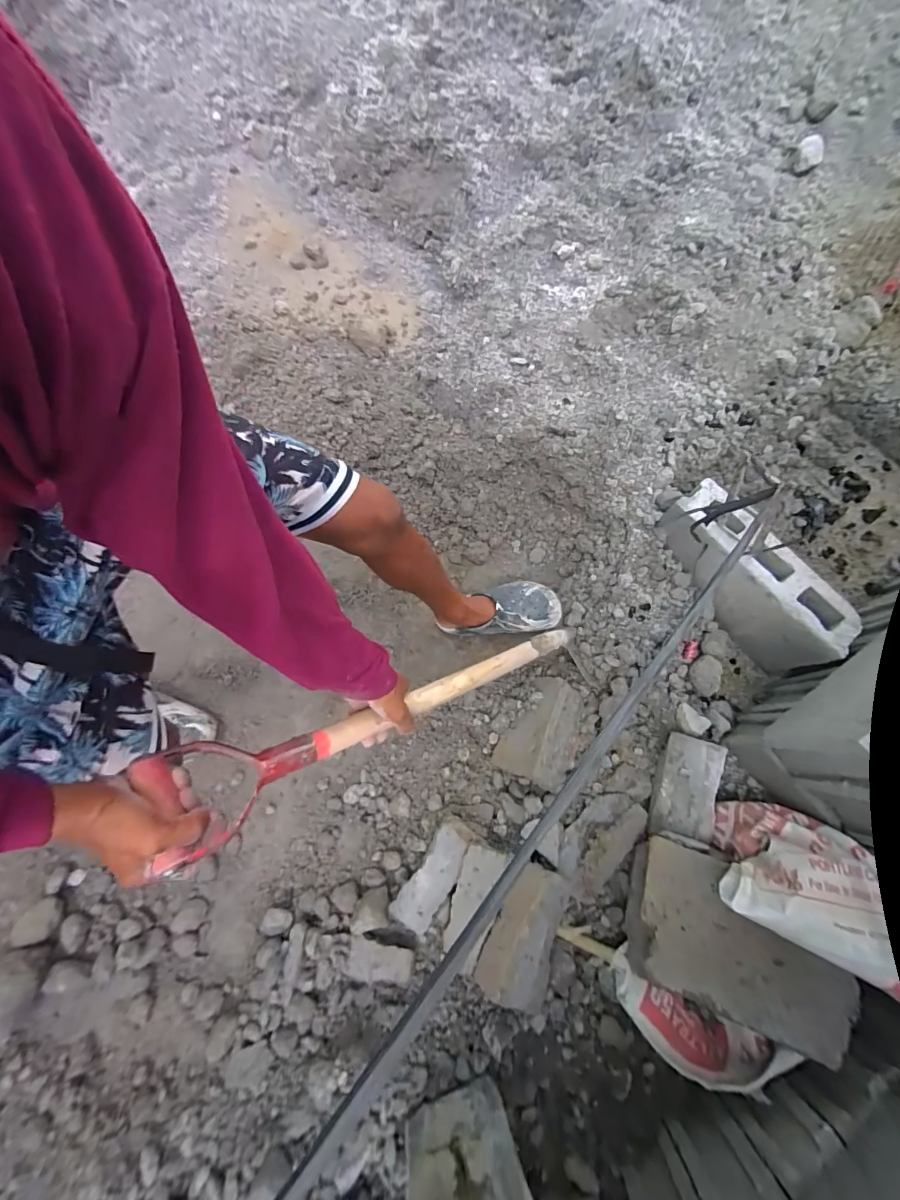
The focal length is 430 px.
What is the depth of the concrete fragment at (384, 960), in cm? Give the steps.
Edge pixels: (347, 957), (412, 969)
Real span ≈ 11.7 cm
Apparent span = √((412 − 347)² + (969 − 957)²) = 66 px
Distance = focal length × real span ÷ apparent span = 430 × 11.7 ÷ 66 = 76.2 cm
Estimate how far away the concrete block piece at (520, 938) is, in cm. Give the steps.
Edge pixels: (546, 870), (501, 1008)
Real span ≈ 24.9 cm
Apparent span = √((546 − 501)² + (1008 − 870)²) = 145 px
Distance = focal length × real span ÷ apparent span = 430 × 24.9 ÷ 145 = 73.8 cm
